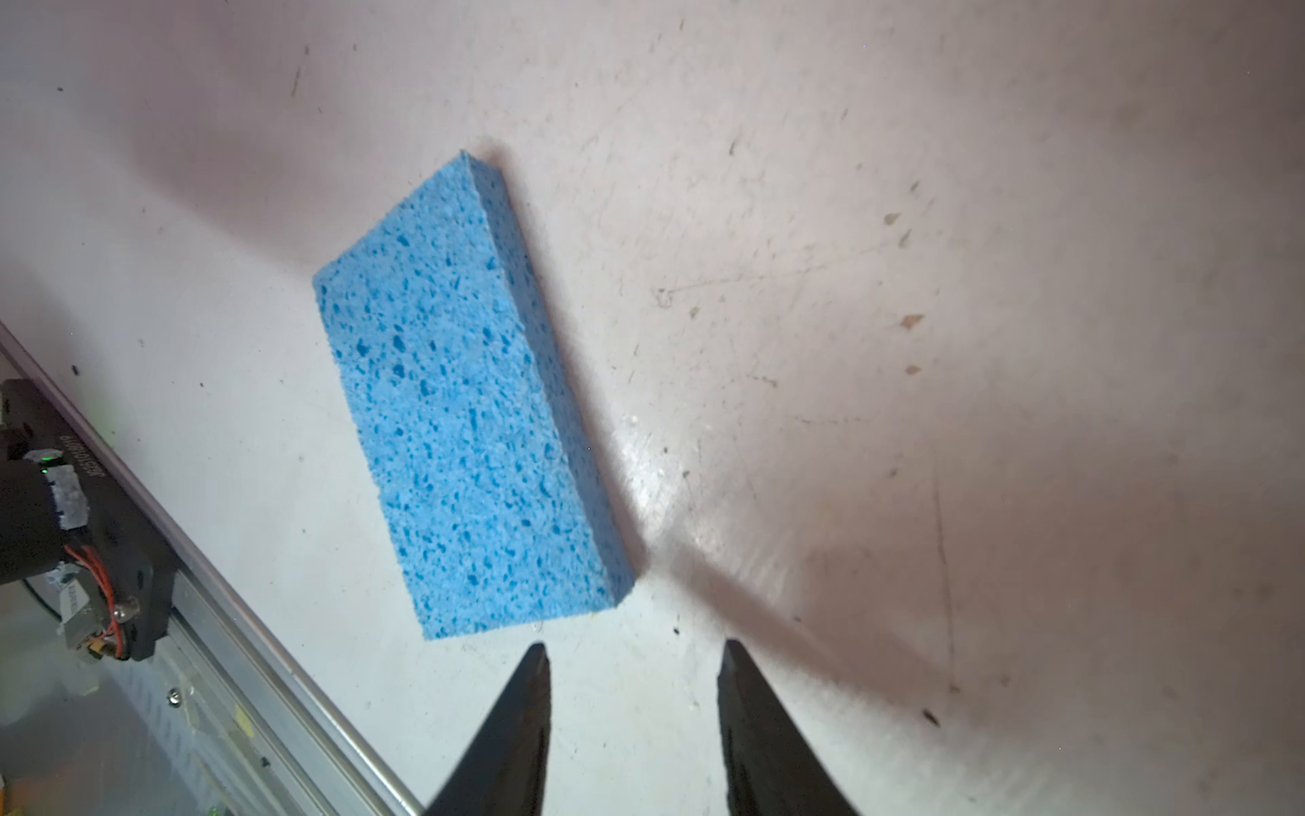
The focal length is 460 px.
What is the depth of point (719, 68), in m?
0.105
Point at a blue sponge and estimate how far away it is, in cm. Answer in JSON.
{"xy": [505, 536], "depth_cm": 12.9}
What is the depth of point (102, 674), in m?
0.293
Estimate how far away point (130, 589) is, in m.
0.245
